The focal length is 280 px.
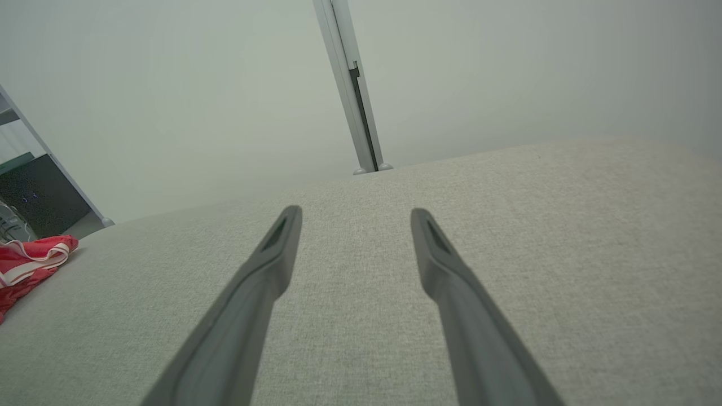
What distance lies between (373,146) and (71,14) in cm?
80.8

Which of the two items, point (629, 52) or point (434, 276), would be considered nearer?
point (434, 276)

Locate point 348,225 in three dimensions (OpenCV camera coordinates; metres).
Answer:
(-0.013, 0.029, 0.315)

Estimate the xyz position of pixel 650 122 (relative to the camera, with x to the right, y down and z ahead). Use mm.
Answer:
(666, -177, 595)

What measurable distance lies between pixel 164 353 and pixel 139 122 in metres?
0.785

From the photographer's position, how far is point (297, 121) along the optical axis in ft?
2.313

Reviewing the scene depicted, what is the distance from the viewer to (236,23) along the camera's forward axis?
60.1cm

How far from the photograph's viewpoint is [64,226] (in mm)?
1721

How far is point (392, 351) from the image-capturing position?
0.182 meters

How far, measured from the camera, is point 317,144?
731mm

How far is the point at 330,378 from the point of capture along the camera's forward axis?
178 millimetres

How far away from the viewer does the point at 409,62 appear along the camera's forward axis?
603 millimetres

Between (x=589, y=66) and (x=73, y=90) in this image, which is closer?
(x=589, y=66)

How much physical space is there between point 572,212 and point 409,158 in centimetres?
49.2

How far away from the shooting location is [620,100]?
1.909 feet

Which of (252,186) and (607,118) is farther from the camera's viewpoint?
(252,186)

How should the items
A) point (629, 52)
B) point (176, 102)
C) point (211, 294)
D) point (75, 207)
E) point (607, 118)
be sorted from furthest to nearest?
point (75, 207), point (176, 102), point (607, 118), point (629, 52), point (211, 294)

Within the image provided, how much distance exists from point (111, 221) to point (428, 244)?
4.262 feet

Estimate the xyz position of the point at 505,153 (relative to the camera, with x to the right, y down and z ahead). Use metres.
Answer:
(0.209, -0.067, 0.393)

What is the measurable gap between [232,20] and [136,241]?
1.641ft

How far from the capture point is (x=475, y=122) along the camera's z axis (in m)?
0.651

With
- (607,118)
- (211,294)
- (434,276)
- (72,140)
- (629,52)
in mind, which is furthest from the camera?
(72,140)

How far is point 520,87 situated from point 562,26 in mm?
128
